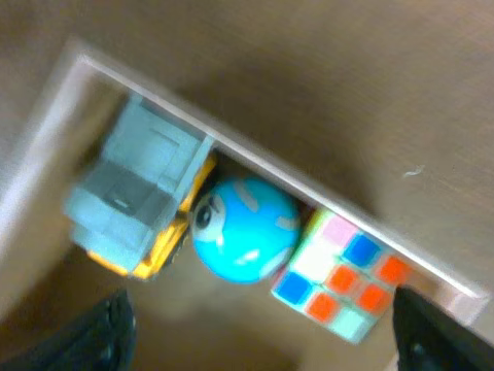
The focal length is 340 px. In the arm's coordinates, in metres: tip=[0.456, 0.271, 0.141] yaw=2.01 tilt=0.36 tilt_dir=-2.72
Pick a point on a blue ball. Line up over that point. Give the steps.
Blue ball: pixel (247, 226)
Going straight down, the gripper lands at: (253, 241)
Offset right in the picture: about -0.003 m
Offset up in the picture: about 0.008 m
Picture right, in the arm's axes = (cos(yaw), sin(yaw)) = (cos(2.01), sin(2.01)) = (-0.425, 0.905)
Picture up, in the arm's axes = (-sin(yaw), cos(yaw)) = (-0.905, -0.425)
Move = offset right * picture right + offset up * picture up = -0.003 * (-0.425, 0.905) + 0.008 * (-0.905, -0.425) = (-0.006, -0.006) m
Target = tip + move = (0.456, 0.271) + (-0.006, -0.006) = (0.450, 0.265) m
Length of the move = sqrt((-0.006)^2 + (-0.006)^2) = 0.008 m
Already lined up (within 0.02 m)? 0.008 < 0.02, so yes
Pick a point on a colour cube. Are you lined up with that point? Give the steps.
Colour cube: pixel (343, 274)
Going straight down, the gripper lands at: (253, 241)
Offset right in the picture: about 0.049 m
Offset up in the picture: about -0.020 m
Picture right, in the arm's axes = (cos(yaw), sin(yaw)) = (cos(2.01), sin(2.01)) = (-0.425, 0.905)
Picture up, in the arm's axes = (-sin(yaw), cos(yaw)) = (-0.905, -0.425)
Move = offset right * picture right + offset up * picture up = 0.049 * (-0.425, 0.905) + (-0.020) * (-0.905, -0.425) = (-0.003, 0.053) m
Target = tip + move = (0.456, 0.271) + (-0.003, 0.053) = (0.453, 0.324) m
Length of the move = sqrt((-0.003)^2 + 0.053^2) = 0.053 m
Lined up (within 0.02 m)? 0.053 >= 0.02, so no
